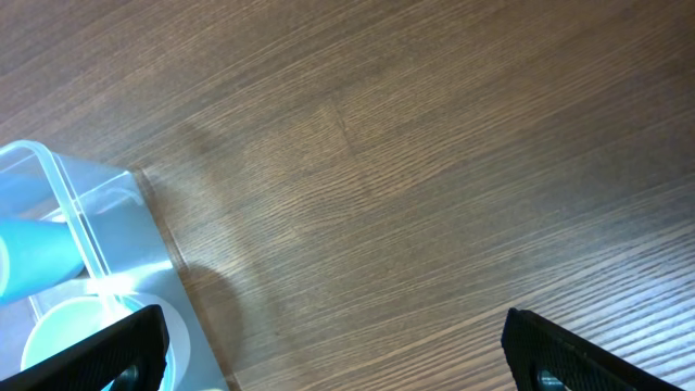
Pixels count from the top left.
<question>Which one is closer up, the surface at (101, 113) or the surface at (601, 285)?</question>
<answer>The surface at (601, 285).</answer>
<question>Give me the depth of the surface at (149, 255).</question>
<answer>~30.1 centimetres.</answer>
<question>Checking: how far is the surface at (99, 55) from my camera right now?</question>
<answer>~34.6 centimetres.</answer>
